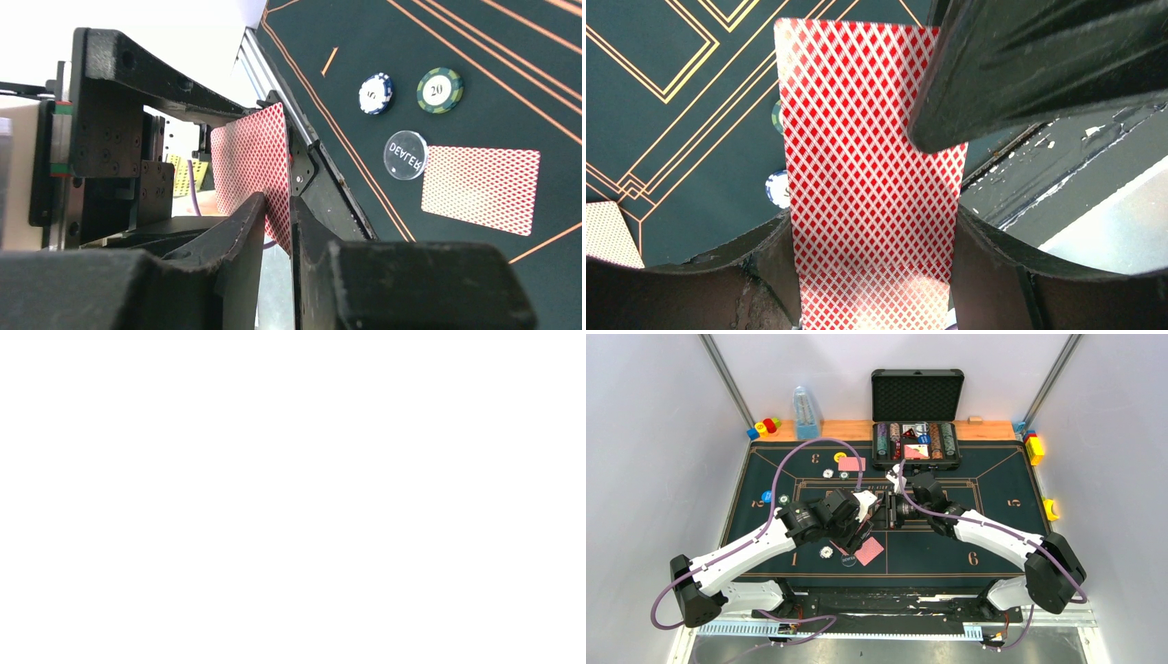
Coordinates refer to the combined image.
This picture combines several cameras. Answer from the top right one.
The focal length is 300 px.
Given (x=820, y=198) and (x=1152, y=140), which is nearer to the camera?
(x=820, y=198)

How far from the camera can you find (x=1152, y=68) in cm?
6.4

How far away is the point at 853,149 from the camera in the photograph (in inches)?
3.87

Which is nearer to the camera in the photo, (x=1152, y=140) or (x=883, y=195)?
(x=883, y=195)

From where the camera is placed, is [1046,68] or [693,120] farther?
[693,120]

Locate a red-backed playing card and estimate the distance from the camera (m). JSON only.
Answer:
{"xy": [860, 173], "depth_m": 0.101}

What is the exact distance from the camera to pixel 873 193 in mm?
104

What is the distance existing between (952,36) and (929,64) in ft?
0.045

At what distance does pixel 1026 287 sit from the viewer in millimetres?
65

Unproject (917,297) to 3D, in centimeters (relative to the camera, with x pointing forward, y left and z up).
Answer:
(12.3, -1.5, -5.4)

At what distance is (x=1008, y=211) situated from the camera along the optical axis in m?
0.332

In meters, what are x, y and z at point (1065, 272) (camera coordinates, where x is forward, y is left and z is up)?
(0.064, -0.040, -0.023)

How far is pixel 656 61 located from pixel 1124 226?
20.55 inches

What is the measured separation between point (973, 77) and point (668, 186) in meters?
0.334

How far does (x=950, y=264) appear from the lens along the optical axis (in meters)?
0.120

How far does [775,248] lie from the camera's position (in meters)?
0.086

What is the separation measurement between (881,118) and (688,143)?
0.883 feet

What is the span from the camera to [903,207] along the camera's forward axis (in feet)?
0.355
